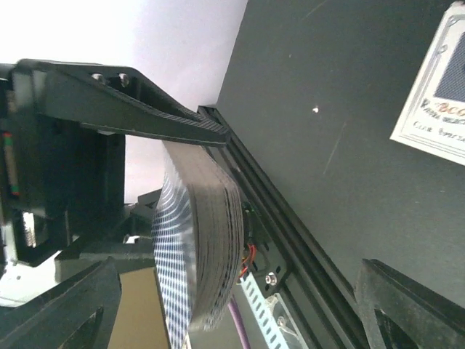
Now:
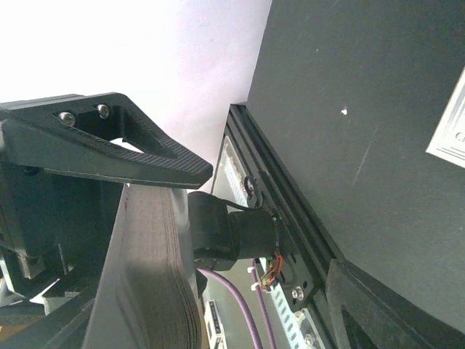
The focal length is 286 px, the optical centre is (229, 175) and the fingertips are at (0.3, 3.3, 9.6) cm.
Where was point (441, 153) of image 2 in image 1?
[402, 139]
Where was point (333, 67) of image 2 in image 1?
[305, 71]
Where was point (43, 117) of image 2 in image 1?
[82, 74]
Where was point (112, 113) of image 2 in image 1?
[131, 83]
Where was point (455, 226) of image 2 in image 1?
[413, 201]
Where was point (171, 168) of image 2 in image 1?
[201, 127]
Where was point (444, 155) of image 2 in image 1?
[405, 140]
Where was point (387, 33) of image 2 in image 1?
[356, 41]
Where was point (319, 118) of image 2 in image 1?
[291, 117]
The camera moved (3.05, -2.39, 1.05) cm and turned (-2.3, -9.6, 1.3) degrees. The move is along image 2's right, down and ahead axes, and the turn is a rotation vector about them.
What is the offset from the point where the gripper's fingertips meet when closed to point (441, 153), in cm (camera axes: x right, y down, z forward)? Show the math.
Same point in image 1: (402, 139)
Lens distortion: small
Corrected for the turn = (402, 139) rotated by (2.3, 9.6, -1.3) degrees = (476, 117)
Shift in y = 117 - 153 = -36 px
Pixels from centre = 117 - 175 = -58 px
Depth = (focal length * move down - pixels from centre * move ahead) / shift = (286 * (-2.39) - (-58) * 1.05) / (-36) = (-683.54 - (-60.9)) / (-36) = -622.64 / (-36) = 17.3 cm
Right of the camera ≈ 13.0 cm
Down from the camera ≈ -1.3 cm
Offset = (right, down, depth) - fingertips = (13.0, -1.3, 17.3) - (0.3, 3.3, 9.6) = (12.7, -4.6, 7.7) cm
Between the fingers? no
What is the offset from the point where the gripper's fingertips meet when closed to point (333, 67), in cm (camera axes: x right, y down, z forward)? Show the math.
Same point in image 1: (305, 71)
Lens distortion: small
Corrected for the turn = (305, 71) rotated by (2.3, 9.6, -1.3) degrees = (358, 48)
Shift in x = 358 - 333 = 25 px
Pixels from centre = 358 - 229 = 129 px
Depth = (focal length * move right - pixels from centre * move ahead) / shift = (286 * 3.05 - 129 * 1.05) / 25 = (872.3 - 135.45) / 25 = 736.85 / 25 = 29.5 cm
Right of the camera ≈ 10.9 cm
Down from the camera ≈ -11.2 cm
Offset = (right, down, depth) - fingertips = (10.9, -11.2, 29.5) - (0.3, 3.3, 9.6) = (10.6, -14.5, 19.9) cm
Between the fingers? no
